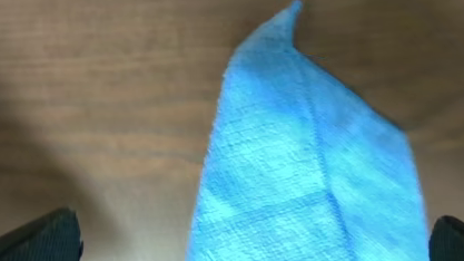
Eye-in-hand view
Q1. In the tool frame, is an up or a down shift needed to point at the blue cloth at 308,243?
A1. Move the gripper down.

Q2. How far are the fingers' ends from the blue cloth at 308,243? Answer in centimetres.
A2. Something like 16.1 centimetres.

